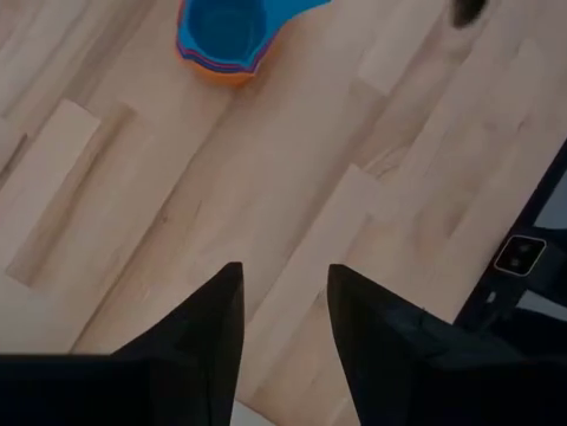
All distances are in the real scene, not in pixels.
| range point column 468, row 317 to point column 267, row 272 | 233 mm. |
| nearest to cam (point column 49, row 282|point column 468, row 317) | Point column 49, row 282. |
| range to point column 313, row 175 | 402 mm. |
| point column 313, row 175 → point column 49, row 282 length | 286 mm. |
| point column 232, row 39-to-point column 267, row 272 depth gap | 55 mm. |
